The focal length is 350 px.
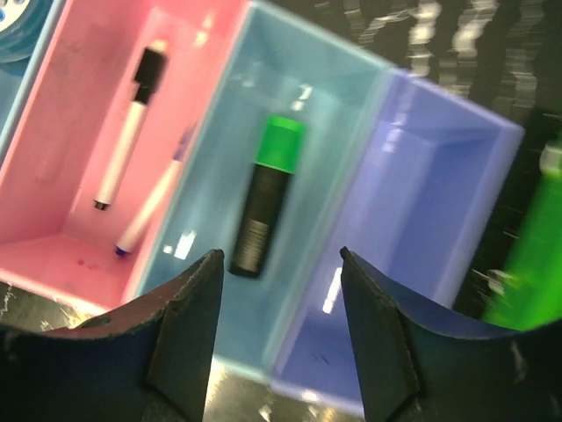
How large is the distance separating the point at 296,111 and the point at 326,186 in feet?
0.180

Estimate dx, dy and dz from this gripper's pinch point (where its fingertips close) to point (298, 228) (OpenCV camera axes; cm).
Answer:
(1.1, -1.0, 9.0)

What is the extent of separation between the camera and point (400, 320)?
3.05 inches

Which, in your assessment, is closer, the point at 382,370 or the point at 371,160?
the point at 382,370

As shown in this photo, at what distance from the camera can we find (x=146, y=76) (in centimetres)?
21.0

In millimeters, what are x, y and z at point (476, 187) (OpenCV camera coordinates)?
(104, -15, 185)

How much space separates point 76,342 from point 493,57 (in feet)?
0.983

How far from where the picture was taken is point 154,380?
2.89 inches

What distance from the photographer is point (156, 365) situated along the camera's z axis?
75 millimetres

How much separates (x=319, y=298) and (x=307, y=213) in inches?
2.40

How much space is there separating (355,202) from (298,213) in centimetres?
4.1

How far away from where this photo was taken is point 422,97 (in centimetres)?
18.0

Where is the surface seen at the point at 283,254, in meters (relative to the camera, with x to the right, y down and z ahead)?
(-0.001, 0.028, 0.240)

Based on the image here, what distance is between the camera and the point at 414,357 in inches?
2.64

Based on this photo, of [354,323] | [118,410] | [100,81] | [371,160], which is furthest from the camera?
[371,160]

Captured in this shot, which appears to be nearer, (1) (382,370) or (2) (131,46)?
(1) (382,370)

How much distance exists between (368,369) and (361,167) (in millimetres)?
160

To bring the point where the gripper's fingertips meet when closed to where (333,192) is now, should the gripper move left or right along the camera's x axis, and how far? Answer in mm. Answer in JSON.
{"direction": "right", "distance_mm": 26}

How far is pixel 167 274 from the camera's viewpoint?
227 mm

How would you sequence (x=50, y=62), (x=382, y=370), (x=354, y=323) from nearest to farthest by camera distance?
(x=382, y=370)
(x=354, y=323)
(x=50, y=62)

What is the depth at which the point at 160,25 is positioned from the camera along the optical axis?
217 millimetres

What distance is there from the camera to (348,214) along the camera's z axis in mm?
241

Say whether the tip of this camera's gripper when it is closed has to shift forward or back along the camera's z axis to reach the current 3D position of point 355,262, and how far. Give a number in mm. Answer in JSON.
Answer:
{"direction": "back", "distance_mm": 22}

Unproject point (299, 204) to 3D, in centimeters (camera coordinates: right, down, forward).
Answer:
(1.0, -0.7, 23.7)

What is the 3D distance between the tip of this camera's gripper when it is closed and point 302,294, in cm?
3.1

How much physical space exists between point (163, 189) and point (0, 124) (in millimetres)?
106

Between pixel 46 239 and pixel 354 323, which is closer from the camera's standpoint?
pixel 354 323
